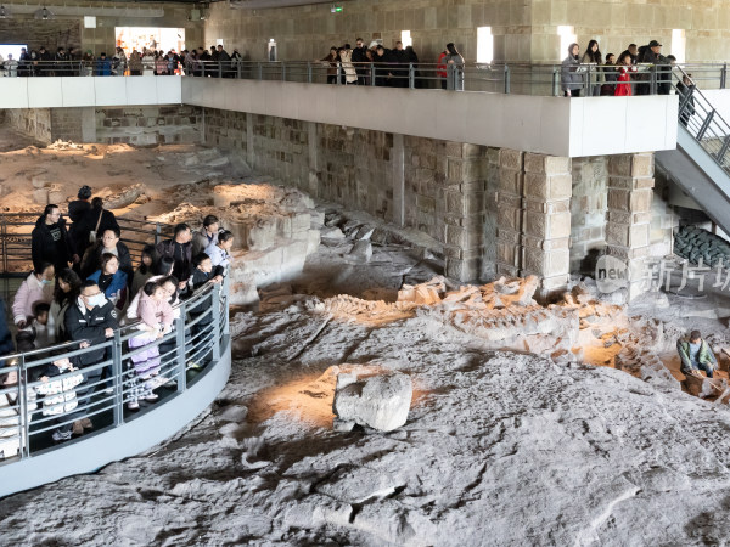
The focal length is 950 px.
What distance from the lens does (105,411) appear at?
8338 mm

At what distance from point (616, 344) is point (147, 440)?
841 cm

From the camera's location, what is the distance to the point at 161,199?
882 inches

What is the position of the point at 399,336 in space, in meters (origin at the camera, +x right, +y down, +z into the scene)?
(0.43, 0.77, 11.69)

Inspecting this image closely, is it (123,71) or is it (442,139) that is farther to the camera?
(123,71)

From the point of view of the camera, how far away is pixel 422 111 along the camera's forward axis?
1711cm

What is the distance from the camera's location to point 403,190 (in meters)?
20.8

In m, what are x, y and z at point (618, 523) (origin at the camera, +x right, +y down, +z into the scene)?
(1.99, 1.96, 7.43)

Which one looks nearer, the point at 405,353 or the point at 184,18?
the point at 405,353

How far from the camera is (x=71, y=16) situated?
3067 cm

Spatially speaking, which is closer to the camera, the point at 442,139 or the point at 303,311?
the point at 303,311

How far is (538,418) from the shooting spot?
8.92m

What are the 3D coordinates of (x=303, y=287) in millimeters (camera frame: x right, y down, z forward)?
(-1064, 242, 16501)

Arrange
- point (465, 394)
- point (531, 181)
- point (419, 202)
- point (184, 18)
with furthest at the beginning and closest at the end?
1. point (184, 18)
2. point (419, 202)
3. point (531, 181)
4. point (465, 394)

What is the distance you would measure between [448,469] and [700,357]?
646 cm

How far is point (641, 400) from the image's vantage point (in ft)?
31.9

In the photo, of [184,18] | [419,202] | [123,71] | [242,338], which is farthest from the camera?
[184,18]

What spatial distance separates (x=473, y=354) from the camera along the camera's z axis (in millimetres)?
10999

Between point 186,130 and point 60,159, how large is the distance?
23.3ft

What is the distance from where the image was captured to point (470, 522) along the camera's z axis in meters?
7.33

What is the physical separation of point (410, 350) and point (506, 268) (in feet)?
18.1

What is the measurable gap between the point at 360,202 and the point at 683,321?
8812 mm

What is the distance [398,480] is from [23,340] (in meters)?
3.15
